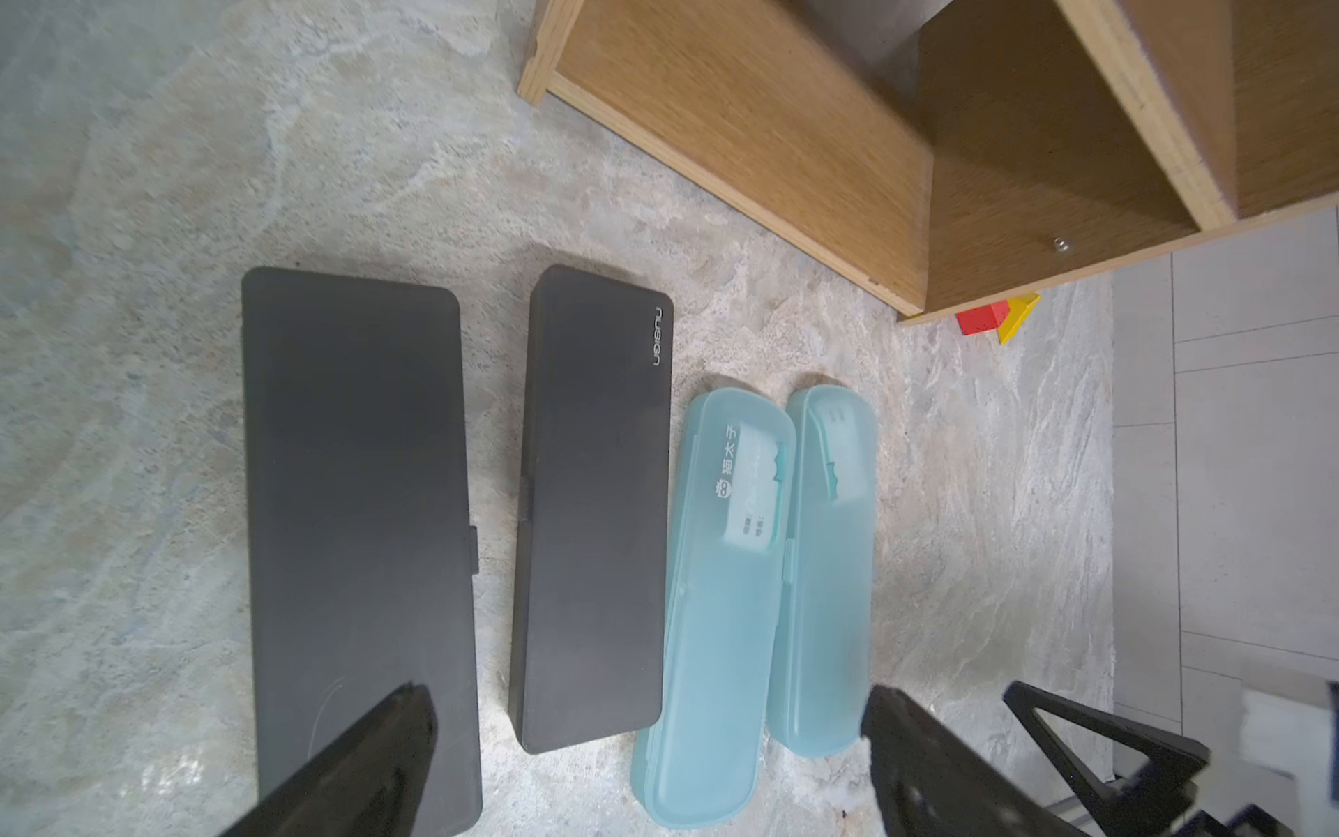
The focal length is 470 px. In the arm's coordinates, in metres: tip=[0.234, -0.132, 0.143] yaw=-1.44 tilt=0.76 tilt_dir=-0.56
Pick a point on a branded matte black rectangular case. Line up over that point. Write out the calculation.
Branded matte black rectangular case: pixel (588, 623)
Where the gripper would land: (497, 584)
Gap right in the picture ~ 0.033 m
Gap up in the picture ~ -0.015 m
Picture right, in the arm's axes = (cos(yaw), sin(yaw)) = (cos(-1.44), sin(-1.44)) = (0.130, -0.991)
Picture up, in the arm's axes = (-sin(yaw), cos(yaw)) = (0.991, 0.130)
Move = gap right * picture right + gap up * picture up = 0.033 * (0.130, -0.991) + (-0.015) * (0.991, 0.130) = (-0.011, -0.035) m
Goal = tip + move = (0.234, -0.132) + (-0.011, -0.035) = (0.223, -0.167) m
Length of the move = sqrt((-0.011)**2 + (-0.035)**2) = 0.037 m
Lined up before moving (within 0.02 m)? 0.037 >= 0.02, so no
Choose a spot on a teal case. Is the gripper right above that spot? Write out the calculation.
Teal case: pixel (820, 655)
Where the gripper would land: (497, 584)
Gap right in the picture ~ 0.190 m
Gap up in the picture ~ -0.057 m
Picture right, in the arm's axes = (cos(yaw), sin(yaw)) = (cos(-1.44), sin(-1.44)) = (0.130, -0.991)
Picture up, in the arm's axes = (-sin(yaw), cos(yaw)) = (0.991, 0.130)
Move = gap right * picture right + gap up * picture up = 0.190 * (0.130, -0.991) + (-0.057) * (0.991, 0.130) = (-0.032, -0.196) m
Goal = tip + move = (0.234, -0.132) + (-0.032, -0.196) = (0.202, -0.328) m
Length of the move = sqrt((-0.032)**2 + (-0.196)**2) = 0.199 m
Lined up (within 0.02 m)? 0.199 >= 0.02, so no
